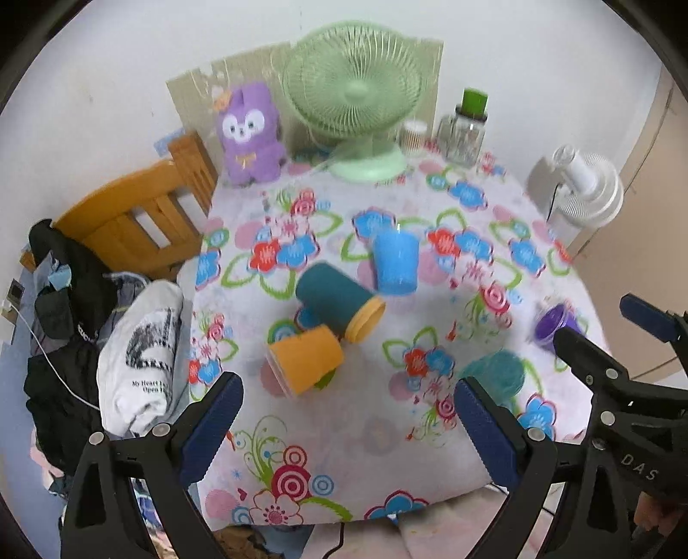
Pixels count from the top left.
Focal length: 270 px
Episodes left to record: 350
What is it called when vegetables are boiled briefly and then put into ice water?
Blanching
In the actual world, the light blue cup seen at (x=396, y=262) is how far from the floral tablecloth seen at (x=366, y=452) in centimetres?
About 24.2 cm.
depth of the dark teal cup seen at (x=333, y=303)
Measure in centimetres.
About 31.9 cm.
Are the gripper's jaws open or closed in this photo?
The gripper's jaws are open.
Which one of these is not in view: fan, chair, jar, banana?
Banana
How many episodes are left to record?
There are 350 episodes left to record.
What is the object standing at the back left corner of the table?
A purple plush toy
